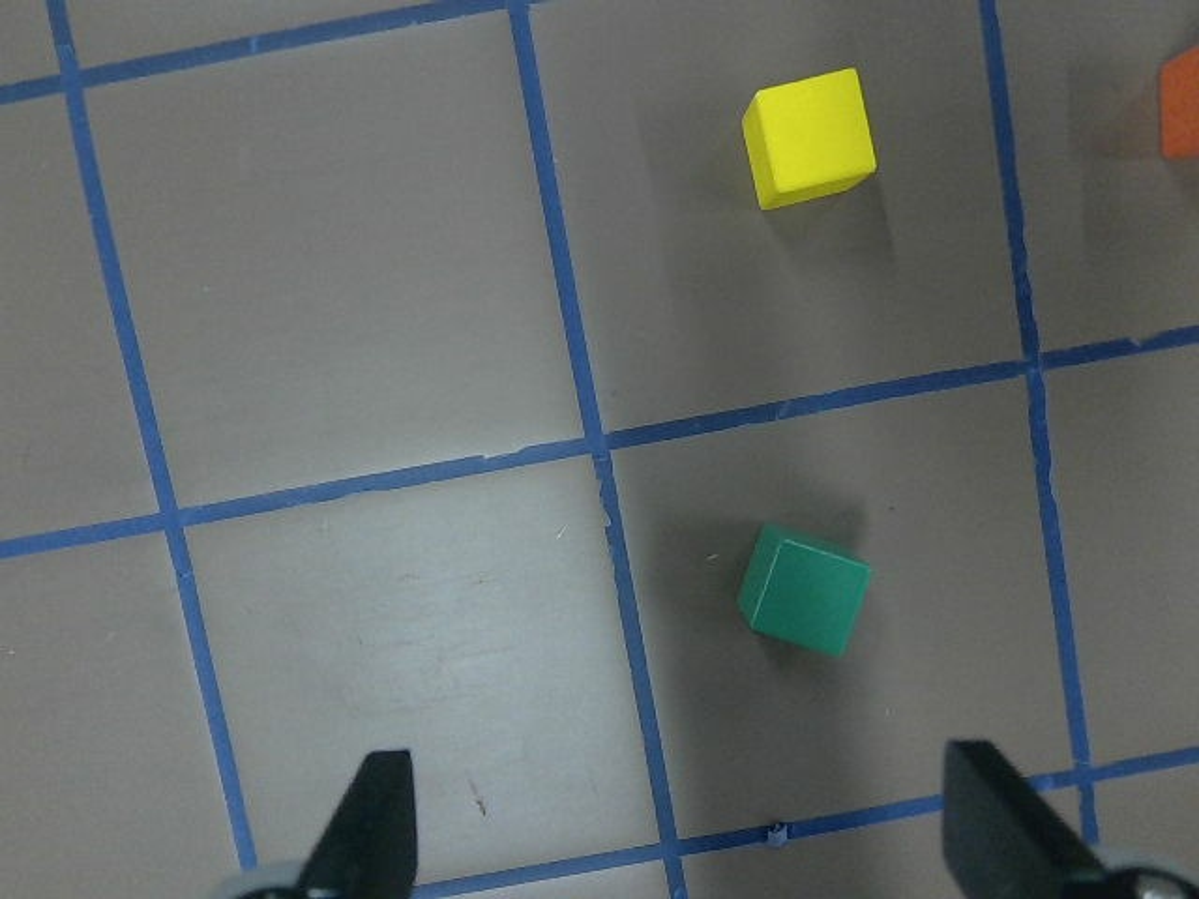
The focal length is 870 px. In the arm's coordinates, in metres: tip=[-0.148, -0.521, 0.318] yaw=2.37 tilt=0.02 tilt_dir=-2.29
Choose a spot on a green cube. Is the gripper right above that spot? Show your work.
Green cube: at (806, 585)
Spot straight below the gripper: (628, 503)
Error right in the image ≈ 0.087 m
Error up in the image ≈ -0.034 m
Image right, in the arm's axes = (cos(yaw), sin(yaw)) = (cos(2.37), sin(2.37)) = (-0.717, 0.697)
Image up, in the arm's axes = (-sin(yaw), cos(yaw)) = (-0.697, -0.717)
Move = error right × image right + error up × image up = 0.087 × (-0.717, 0.697) + (-0.034) × (-0.697, -0.717) = (-0.039, 0.085) m
Target = tip + move = (-0.148, -0.521) + (-0.039, 0.085) = (-0.187, -0.436) m
Distance to move = √((-0.039)² + 0.085²) = 0.094 m
Lined up (within 0.02 m)? 0.094 ≥ 0.02, so no
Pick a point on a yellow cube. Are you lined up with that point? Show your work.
Yellow cube: at (810, 145)
Spot straight below the gripper: (628, 503)
Error right in the image ≈ 0.086 m
Error up in the image ≈ 0.180 m
Image right, in the arm's axes = (cos(yaw), sin(yaw)) = (cos(2.37), sin(2.37)) = (-0.717, 0.697)
Image up, in the arm's axes = (-sin(yaw), cos(yaw)) = (-0.697, -0.717)
Move = error right × image right + error up × image up = 0.086 × (-0.717, 0.697) + 0.180 × (-0.697, -0.717) = (-0.187, -0.069) m
Target = tip + move = (-0.148, -0.521) + (-0.187, -0.069) = (-0.335, -0.590) m
Distance to move = √((-0.187)² + (-0.069)²) = 0.199 m
Lined up (within 0.02 m)? 0.199 ≥ 0.02, so no
